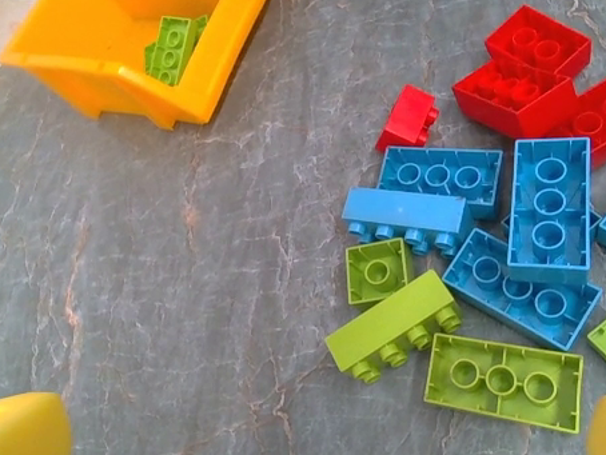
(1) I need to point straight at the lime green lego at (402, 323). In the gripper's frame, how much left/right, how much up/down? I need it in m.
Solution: 0.035 metres to the right, 0.078 metres down
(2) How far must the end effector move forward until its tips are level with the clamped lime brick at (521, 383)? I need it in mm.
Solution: 107 millimetres
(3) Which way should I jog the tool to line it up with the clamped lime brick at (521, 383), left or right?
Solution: Right
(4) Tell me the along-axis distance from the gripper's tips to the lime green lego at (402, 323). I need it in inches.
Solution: 5.2 inches
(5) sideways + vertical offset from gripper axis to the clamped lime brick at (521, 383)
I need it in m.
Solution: 0.085 metres to the right, 0.090 metres down
